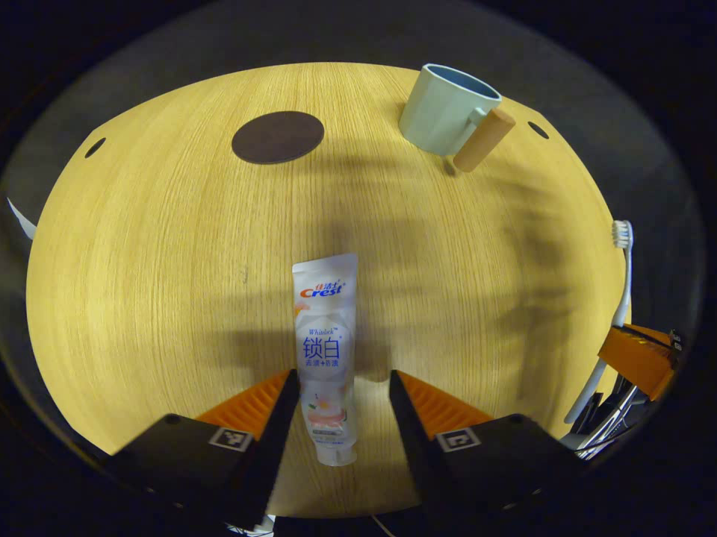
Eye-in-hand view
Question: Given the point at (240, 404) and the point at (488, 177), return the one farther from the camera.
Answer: point at (488, 177)

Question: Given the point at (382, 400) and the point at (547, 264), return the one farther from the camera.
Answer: point at (547, 264)

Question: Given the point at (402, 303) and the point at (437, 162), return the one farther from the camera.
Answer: point at (437, 162)

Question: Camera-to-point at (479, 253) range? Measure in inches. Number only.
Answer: 6.8

